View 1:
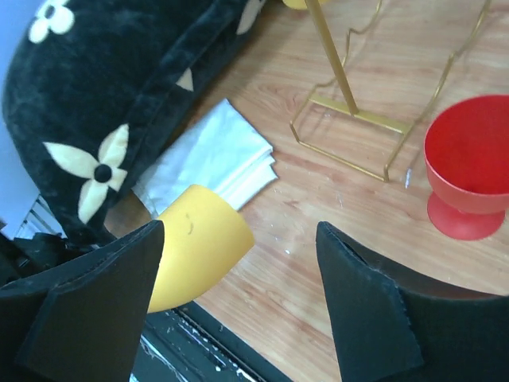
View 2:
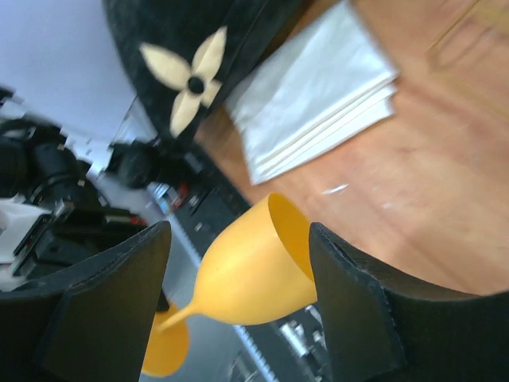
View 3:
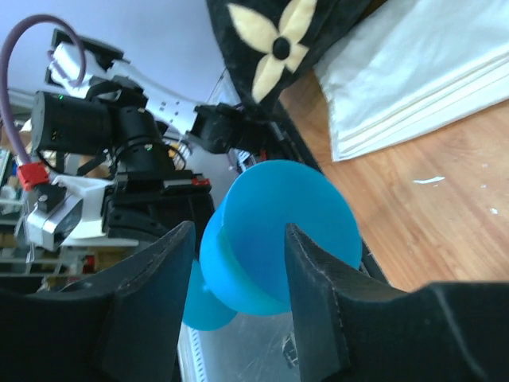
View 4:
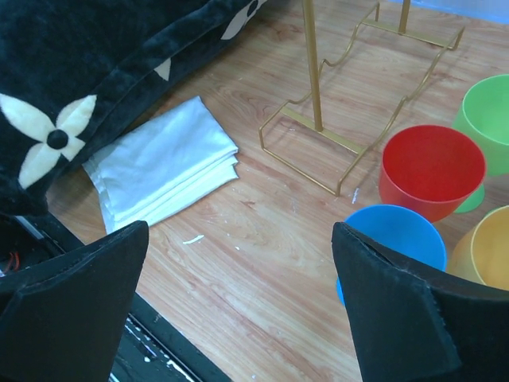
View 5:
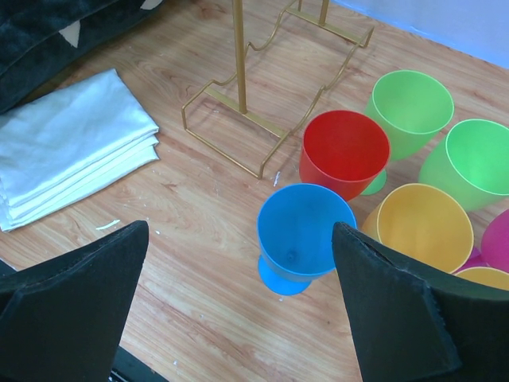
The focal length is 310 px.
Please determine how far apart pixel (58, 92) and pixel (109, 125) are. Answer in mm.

Approximately 114 millimeters.

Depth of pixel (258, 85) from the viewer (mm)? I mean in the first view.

564 millimeters from the camera.

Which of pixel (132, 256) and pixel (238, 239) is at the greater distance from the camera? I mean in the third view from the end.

That would be pixel (238, 239).

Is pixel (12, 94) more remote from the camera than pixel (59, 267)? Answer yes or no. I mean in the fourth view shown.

Yes.

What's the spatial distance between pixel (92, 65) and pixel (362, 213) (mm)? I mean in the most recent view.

roughly 523 millimeters

